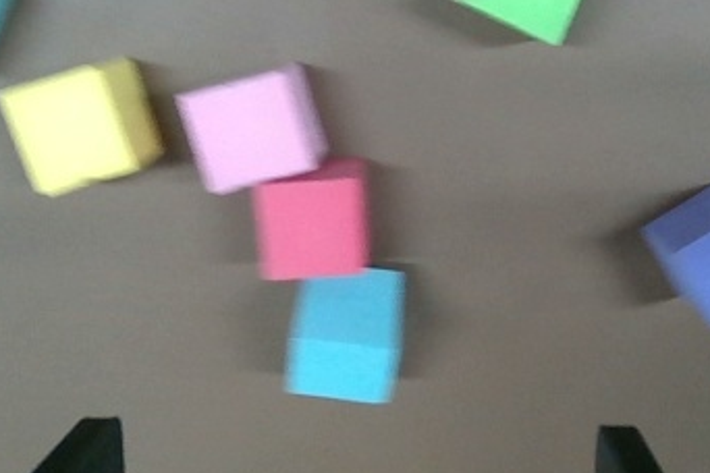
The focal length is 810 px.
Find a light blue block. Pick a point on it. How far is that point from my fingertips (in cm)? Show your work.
Where the fingertips would meet: at (361, 466), depth ≈ 16.4 cm
Light blue block: at (347, 337), depth ≈ 47.4 cm
Ahead = object depth - fingertip depth = 47.4 - 16.4 = 31.0 cm
Right of the fingertips ≈ -2.7 cm
Down from the fingertips ≈ 4.1 cm
Distance = √(ahead² + right² + down²) = √(31.0² + (-2.7)² + 4.1²) = 31.4 cm
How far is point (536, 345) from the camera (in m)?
0.56
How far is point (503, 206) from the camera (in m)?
0.54
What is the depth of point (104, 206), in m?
0.53
